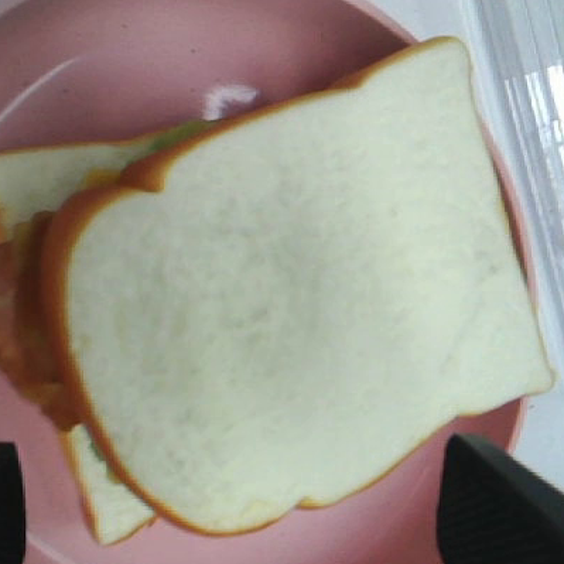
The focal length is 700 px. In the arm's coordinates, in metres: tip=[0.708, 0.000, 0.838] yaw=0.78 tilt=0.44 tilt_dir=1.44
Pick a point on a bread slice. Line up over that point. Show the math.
Bread slice: at (272, 321)
Spot straight below the gripper: (158, 421)
Offset right in the image ≈ 0.029 m
Offset up in the image ≈ 0.023 m
Image right, in the arm's axes = (cos(yaw), sin(yaw)) = (cos(0.78), sin(0.78)) = (0.711, 0.703)
Image up, in the arm's axes = (-sin(yaw), cos(yaw)) = (-0.703, 0.711)
Move = offset right · image right + offset up · image up = 0.029 · (0.711, 0.703) + 0.023 · (-0.703, 0.711) = (0.004, 0.037) m
Goal = tip + move = (0.708, 0.000) + (0.004, 0.037) = (0.712, 0.037) m
Length of the move = √(0.004² + 0.037²) = 0.037 m
Lined up to begin with (within 0.02 m)? 0.037 ≥ 0.02, so no
